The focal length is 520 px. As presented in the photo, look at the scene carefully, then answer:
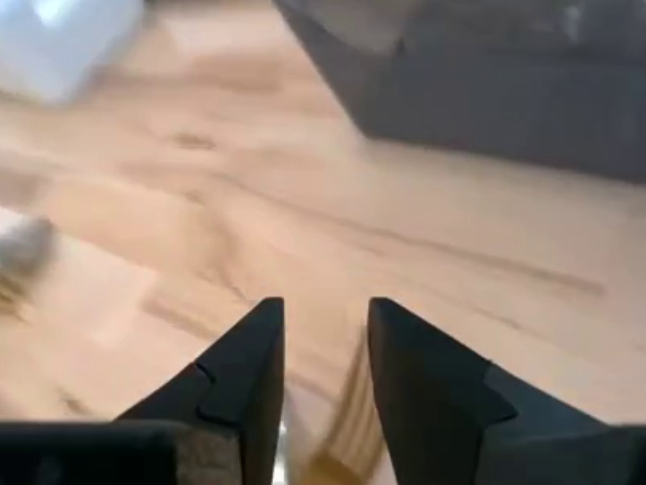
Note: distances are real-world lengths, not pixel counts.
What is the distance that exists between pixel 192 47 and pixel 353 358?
0.247 meters

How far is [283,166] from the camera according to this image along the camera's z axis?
0.247 meters

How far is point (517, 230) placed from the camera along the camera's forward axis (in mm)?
189

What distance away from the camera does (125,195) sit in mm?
279

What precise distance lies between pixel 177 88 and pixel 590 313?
0.846 ft

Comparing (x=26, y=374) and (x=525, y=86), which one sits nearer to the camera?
(x=525, y=86)

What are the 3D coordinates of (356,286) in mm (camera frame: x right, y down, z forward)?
(12, 17, 200)

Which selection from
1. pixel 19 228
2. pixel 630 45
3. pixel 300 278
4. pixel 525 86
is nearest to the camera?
pixel 630 45

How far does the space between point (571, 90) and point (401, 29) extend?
5.8cm

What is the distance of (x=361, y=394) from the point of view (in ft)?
0.582

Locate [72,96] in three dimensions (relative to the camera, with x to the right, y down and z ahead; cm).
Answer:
(-18.4, -10.7, 36.2)

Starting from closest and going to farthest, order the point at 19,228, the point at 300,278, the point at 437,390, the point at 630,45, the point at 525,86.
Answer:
the point at 437,390 < the point at 630,45 < the point at 525,86 < the point at 300,278 < the point at 19,228

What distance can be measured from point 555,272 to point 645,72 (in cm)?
6.4

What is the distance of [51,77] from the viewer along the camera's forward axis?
14.43 inches

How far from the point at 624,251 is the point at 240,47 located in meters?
0.238

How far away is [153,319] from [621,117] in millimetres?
192

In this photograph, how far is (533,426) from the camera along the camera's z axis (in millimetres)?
60

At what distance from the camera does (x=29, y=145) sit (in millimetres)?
348

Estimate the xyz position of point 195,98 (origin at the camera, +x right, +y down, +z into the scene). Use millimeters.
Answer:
(-77, -87, 303)

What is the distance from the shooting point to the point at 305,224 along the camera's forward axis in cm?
22.4

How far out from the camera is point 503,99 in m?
0.181

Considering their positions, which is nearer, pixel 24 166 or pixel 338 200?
pixel 338 200

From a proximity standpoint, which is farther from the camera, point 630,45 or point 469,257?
point 469,257
